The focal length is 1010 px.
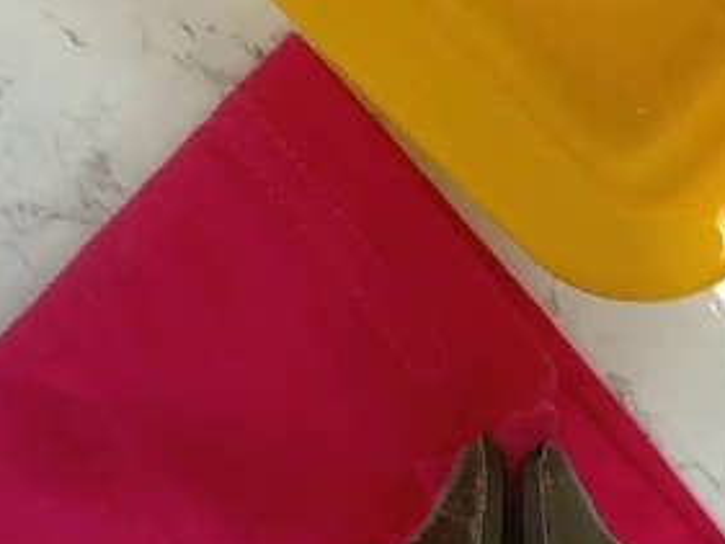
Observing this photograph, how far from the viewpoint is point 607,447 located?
0.582ft

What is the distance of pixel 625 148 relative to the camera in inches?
6.72

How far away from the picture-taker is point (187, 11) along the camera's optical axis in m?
0.190

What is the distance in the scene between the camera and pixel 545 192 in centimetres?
11.7

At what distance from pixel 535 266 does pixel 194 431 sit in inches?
2.78

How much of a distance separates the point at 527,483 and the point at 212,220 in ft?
0.289

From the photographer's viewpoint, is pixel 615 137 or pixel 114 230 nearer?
pixel 615 137

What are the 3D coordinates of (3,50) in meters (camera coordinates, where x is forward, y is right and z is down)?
(0.198, -0.064, -0.040)

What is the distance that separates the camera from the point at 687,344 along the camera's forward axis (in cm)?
17.4

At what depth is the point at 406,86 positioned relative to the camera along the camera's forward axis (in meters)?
0.119

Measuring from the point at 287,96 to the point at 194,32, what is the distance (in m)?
0.021

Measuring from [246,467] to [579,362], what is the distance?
6.5cm

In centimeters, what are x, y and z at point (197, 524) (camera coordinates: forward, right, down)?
(19.5, -3.0, 4.8)

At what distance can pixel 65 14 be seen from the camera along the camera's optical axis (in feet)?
0.640

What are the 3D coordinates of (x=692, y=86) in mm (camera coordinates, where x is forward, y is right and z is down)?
(167, 56, -32)

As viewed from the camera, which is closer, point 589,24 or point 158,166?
point 589,24

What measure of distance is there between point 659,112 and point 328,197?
0.198 feet

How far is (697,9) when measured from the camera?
0.547 feet

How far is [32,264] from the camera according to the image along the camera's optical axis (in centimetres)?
20.1
